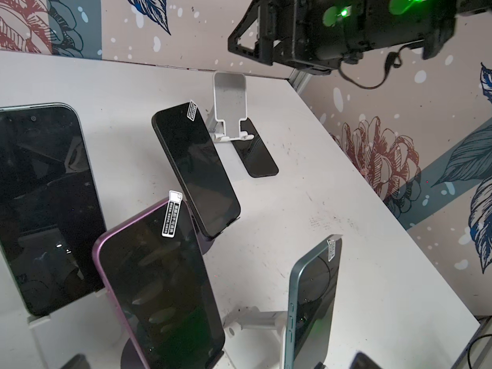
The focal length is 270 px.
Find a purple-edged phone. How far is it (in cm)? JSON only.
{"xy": [149, 265], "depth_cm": 17.7}
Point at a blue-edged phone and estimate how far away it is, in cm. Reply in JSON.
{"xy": [315, 269], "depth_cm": 21.0}
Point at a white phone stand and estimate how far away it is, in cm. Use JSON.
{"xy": [228, 111], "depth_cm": 42.1}
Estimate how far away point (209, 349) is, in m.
0.232
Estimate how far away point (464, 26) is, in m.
0.508
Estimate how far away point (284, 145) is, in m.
0.592
